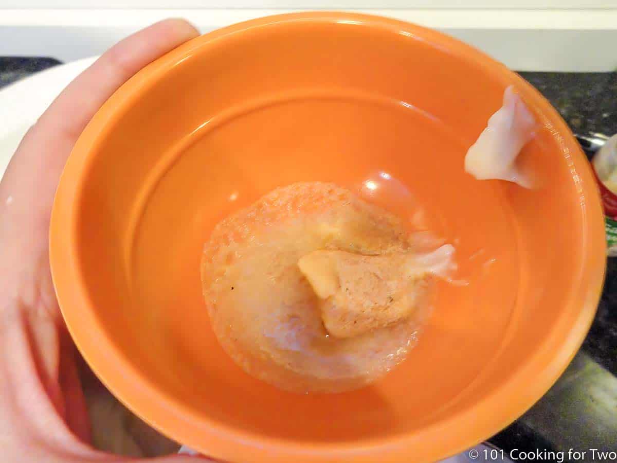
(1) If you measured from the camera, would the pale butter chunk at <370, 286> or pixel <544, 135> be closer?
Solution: The nearer one is pixel <544, 135>.
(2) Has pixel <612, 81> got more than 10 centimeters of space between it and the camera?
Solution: yes
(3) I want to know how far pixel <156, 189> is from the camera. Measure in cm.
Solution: Pixel <156, 189> sits about 14.8 centimeters away.
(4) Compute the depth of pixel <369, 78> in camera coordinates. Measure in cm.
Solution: Roughly 15.3 centimeters.
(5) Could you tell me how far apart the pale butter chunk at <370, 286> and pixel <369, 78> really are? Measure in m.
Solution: About 0.050 meters, straight-line.
